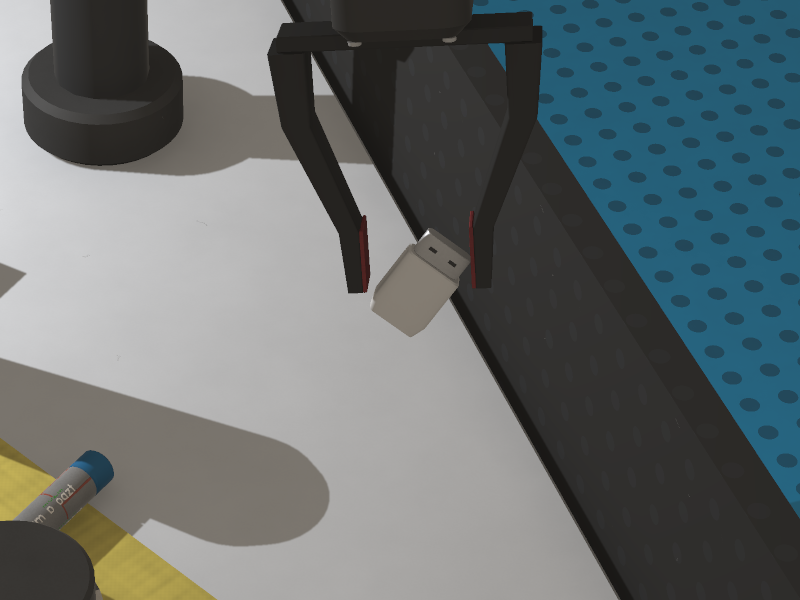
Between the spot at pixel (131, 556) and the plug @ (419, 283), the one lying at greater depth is the spot at pixel (131, 556).
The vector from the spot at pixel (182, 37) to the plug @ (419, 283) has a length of two feet.
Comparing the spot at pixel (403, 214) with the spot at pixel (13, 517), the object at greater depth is the spot at pixel (403, 214).
